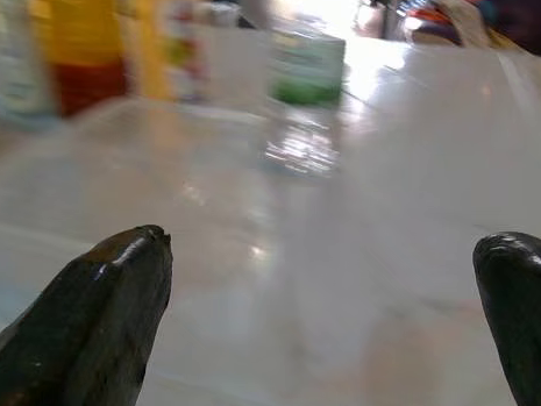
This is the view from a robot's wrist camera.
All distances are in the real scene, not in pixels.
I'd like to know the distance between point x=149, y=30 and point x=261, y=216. Somewhere around 0.165 m.
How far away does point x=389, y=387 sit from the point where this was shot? The depth is 0.167 m.
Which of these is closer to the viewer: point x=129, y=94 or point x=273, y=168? It looks like point x=273, y=168 is nearer.
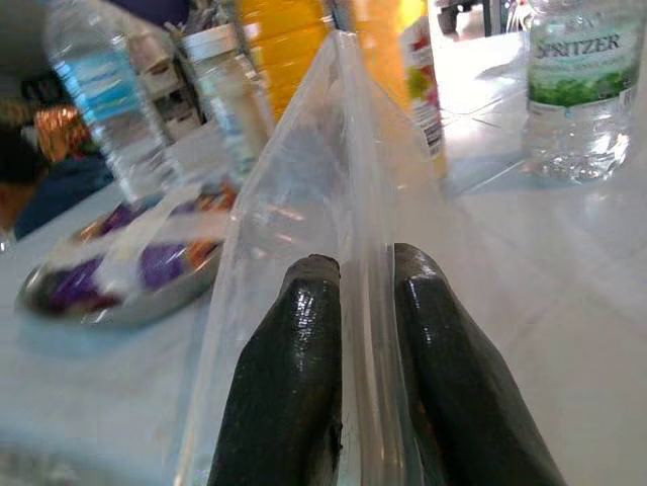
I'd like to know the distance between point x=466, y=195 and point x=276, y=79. Somewhere around 0.153 m.
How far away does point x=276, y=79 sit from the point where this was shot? The depth is 0.286 m.
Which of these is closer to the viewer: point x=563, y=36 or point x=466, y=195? It looks like point x=563, y=36 is nearer.
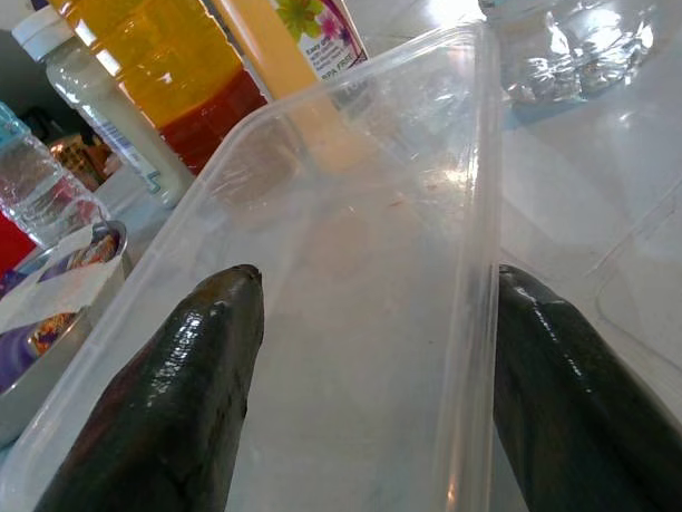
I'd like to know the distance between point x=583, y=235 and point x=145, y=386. Somewhere around 0.115 m.
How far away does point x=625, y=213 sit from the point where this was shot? The depth is 0.123 m.
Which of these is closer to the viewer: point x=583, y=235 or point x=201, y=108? It looks like point x=583, y=235 is nearer.
